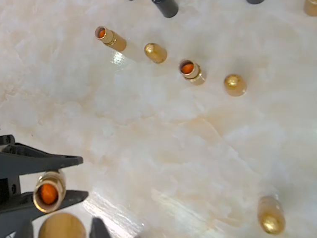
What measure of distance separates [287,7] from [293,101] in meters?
0.090

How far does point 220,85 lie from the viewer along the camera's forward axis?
0.351m

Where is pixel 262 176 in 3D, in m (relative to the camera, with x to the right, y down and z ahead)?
(0.093, 0.049, 0.338)

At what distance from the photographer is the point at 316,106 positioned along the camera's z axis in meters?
0.329

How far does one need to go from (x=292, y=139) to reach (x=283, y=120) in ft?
0.056

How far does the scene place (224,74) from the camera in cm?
35.1

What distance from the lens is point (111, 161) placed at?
0.383 metres

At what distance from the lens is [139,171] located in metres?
0.372

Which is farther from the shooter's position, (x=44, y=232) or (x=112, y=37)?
(x=112, y=37)

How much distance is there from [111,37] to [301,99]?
197 millimetres

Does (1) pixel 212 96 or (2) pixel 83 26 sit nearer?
(1) pixel 212 96

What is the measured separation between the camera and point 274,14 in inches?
13.45

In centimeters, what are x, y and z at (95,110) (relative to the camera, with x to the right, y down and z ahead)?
(-8.7, -1.1, 39.4)

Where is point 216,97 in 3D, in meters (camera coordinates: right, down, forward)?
(0.058, -0.024, 0.352)

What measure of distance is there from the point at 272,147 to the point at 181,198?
102 millimetres

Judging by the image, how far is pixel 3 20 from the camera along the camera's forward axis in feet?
1.517

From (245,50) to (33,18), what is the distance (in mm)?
324

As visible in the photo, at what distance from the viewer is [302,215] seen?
0.328 meters

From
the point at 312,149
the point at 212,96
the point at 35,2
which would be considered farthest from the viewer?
the point at 35,2

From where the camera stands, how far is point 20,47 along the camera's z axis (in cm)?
44.4

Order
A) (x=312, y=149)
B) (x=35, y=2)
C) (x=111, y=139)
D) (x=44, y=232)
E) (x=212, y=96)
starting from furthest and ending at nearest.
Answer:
(x=35, y=2) > (x=111, y=139) > (x=212, y=96) > (x=312, y=149) > (x=44, y=232)

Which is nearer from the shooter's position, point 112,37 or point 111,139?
point 112,37

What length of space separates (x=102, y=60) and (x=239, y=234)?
0.240m
